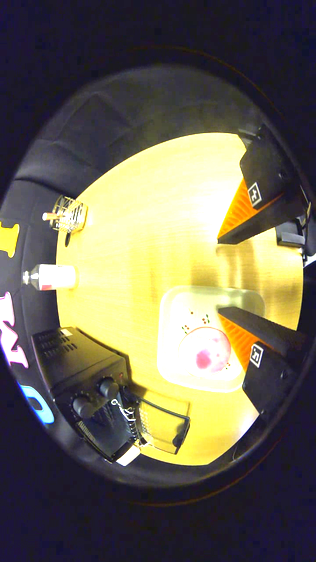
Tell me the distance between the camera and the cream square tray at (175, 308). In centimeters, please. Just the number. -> 19.7
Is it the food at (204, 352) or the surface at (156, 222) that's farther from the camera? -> surface at (156, 222)
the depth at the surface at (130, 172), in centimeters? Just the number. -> 23.2
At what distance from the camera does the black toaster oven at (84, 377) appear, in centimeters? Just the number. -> 13.4
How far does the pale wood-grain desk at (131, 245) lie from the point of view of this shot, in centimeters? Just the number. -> 23.0
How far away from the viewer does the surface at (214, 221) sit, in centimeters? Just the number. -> 16.6
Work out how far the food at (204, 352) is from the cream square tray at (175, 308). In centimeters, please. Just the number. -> 8.0
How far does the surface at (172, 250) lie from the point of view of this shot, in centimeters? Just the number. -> 19.6
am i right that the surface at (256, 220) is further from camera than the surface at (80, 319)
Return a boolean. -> false
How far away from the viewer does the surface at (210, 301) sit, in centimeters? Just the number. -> 17.3
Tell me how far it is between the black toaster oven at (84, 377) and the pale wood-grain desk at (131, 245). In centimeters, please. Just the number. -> 22.8
